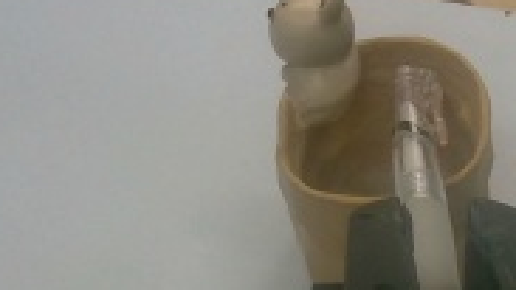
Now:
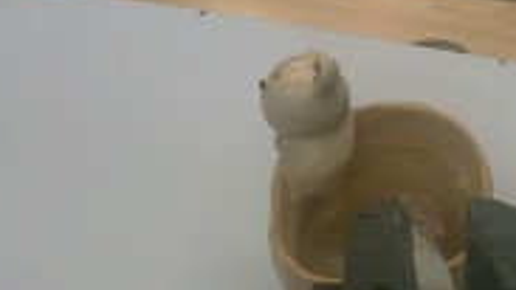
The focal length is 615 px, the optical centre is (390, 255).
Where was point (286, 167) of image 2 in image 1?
[292, 95]
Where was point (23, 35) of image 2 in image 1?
out of view
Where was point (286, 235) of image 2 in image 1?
[293, 158]
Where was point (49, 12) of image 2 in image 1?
out of view
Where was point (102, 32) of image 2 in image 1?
out of view
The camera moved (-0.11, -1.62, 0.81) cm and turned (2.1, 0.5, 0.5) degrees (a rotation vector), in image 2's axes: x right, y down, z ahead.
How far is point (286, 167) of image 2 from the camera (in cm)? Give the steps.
Match in image 1: (292, 95)
Lens distortion: small
Corrected for the turn = (292, 95) rotated by (-2.1, -0.5, -0.5) degrees = (286, 120)
Disparity in y = 120 - 167 = -47 px
Pixels from centre = 120 - 255 = -135 px
Depth = (focal length * move down - pixels from centre * move ahead) / disparity = (615 * (-1.62) - (-135) * 0.81) / (-47) = (-996.3 - (-109.35)) / (-47) = -886.95 / (-47) = 18.9 cm
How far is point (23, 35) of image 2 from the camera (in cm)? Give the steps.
Match in image 1: out of view, so can't triangulate
Estimated depth ≈ 39.2 cm
